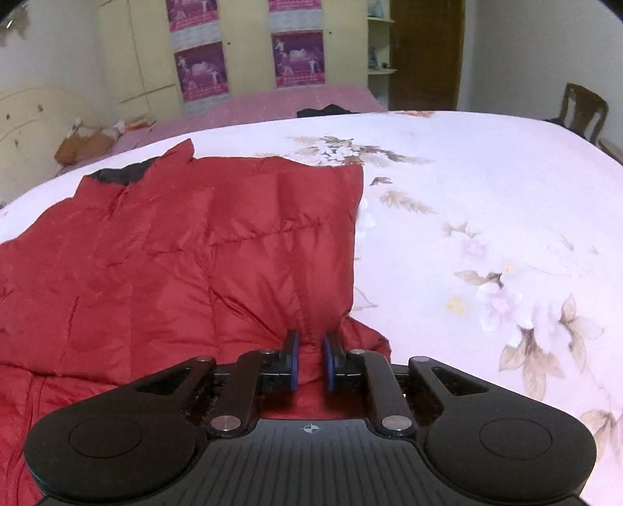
- Report the depth value at pixel x=209, y=218. (in cm)
- Close to 25.3 centimetres.
- Who's closer to the camera, pixel x=509, y=220 or pixel x=249, y=98?
- Pixel x=509, y=220 is nearer the lens.
- What's the range from the camera to pixel x=146, y=209 (cm)?
- The camera is 27.6 centimetres from pixel x=146, y=209.
- So how far away from us is pixel x=324, y=291 in this picture (cm)?
- It's about 19.5 centimetres away.
- Tell me the distance between the camera and pixel x=168, y=217. (in cm)
- 26.3 centimetres or so.
- What's the z-distance of pixel x=536, y=166 from the camera (cm)?
- Close to 34.5 centimetres.
